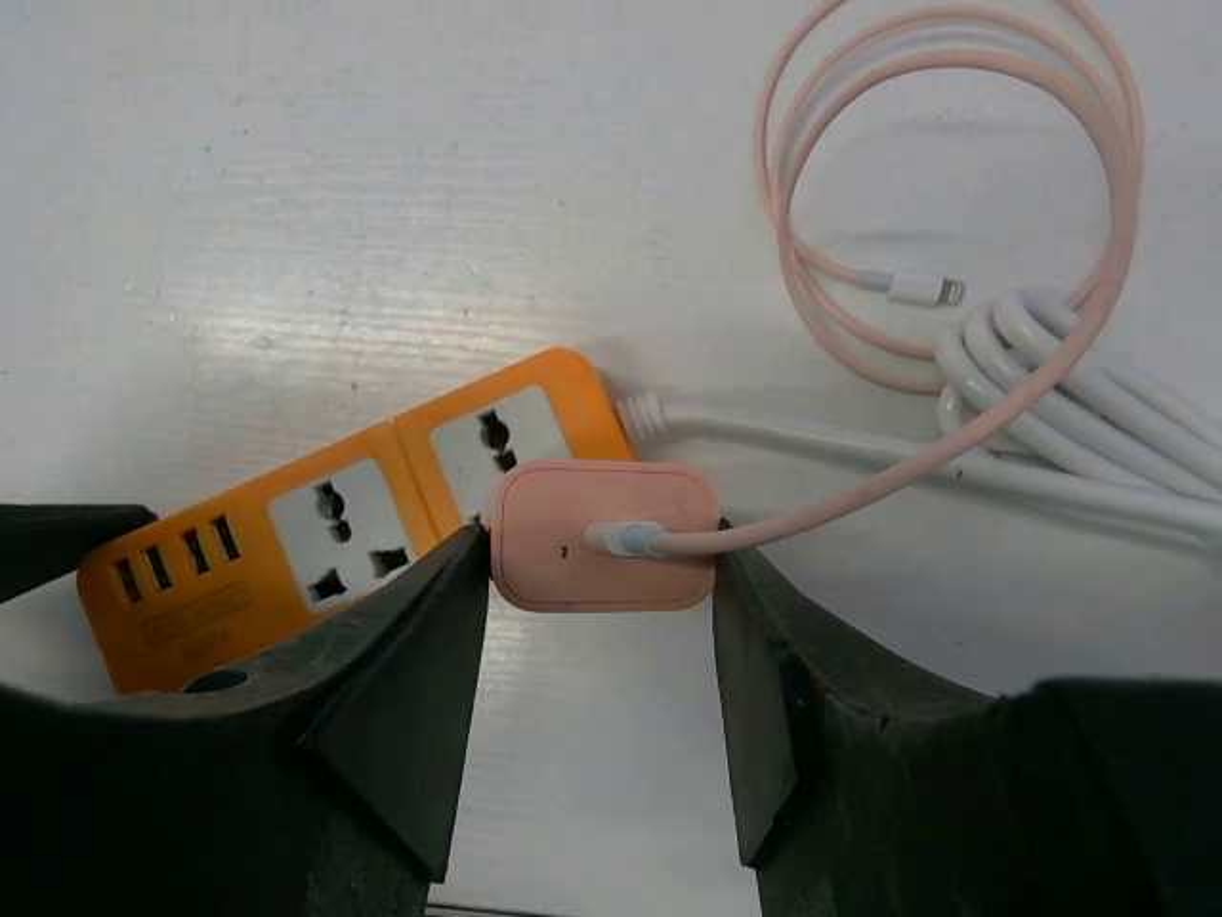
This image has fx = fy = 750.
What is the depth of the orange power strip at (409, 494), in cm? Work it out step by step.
Actual size ≈ 15.7 cm
Edge pixels: (97, 637), (609, 404)
Size in the image = √((609 - 97)² + (637 - 404)²) = 563 px
Depth = focal length × actual size / size in the image = 750 × 15.7 / 563 = 20.9 cm
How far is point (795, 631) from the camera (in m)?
0.092
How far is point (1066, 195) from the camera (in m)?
0.220
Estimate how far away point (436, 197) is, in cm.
23.4
